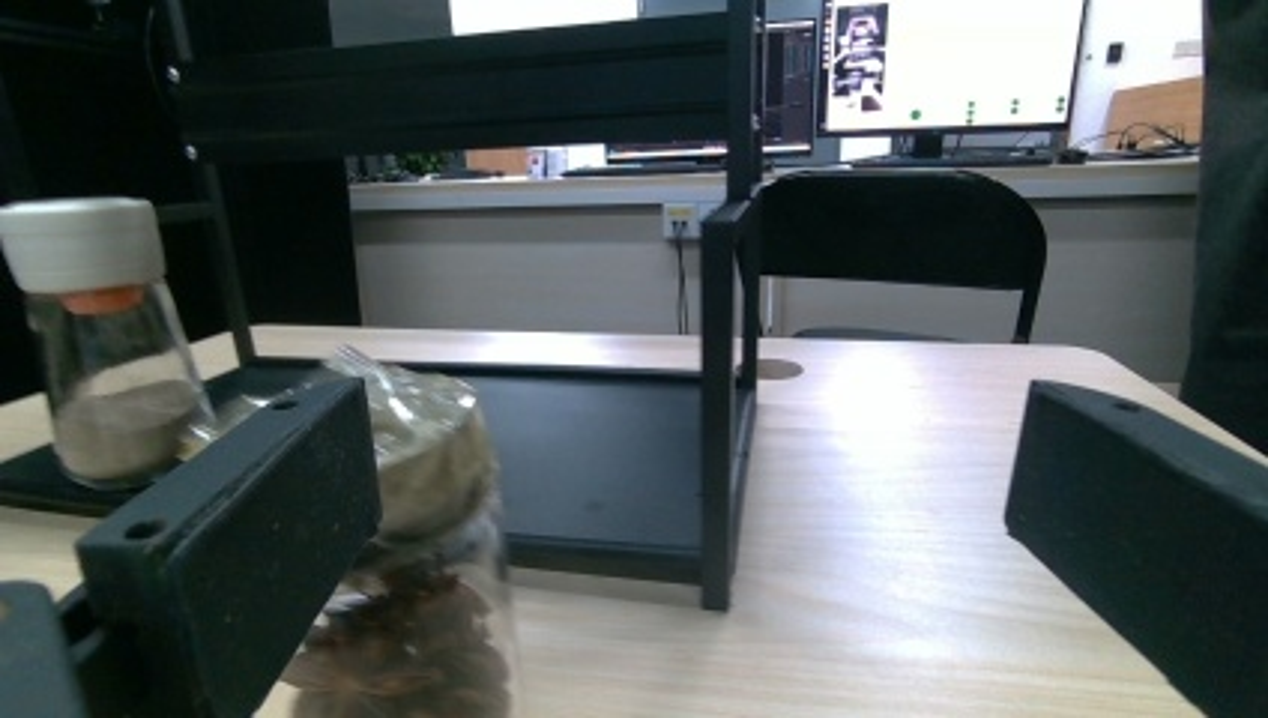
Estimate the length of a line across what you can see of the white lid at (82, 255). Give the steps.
Physical size ≈ 4.0 cm
Endpoints: (79, 202), (85, 288)
Size in pixels = √((85 − 79)² + (288 − 202)²) = 86 px
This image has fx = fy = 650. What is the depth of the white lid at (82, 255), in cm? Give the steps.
Distance from the camera = focal length × physical size / size in pixels = 650 × 4.0 / 86 = 30.2 cm
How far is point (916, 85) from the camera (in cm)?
184.0
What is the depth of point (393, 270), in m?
2.031
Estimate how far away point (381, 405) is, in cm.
13.0
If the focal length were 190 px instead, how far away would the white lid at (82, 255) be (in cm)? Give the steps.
Distance from the camera = focal length × physical size / size in pixels = 190 × 4.0 / 86 = 8.8 cm
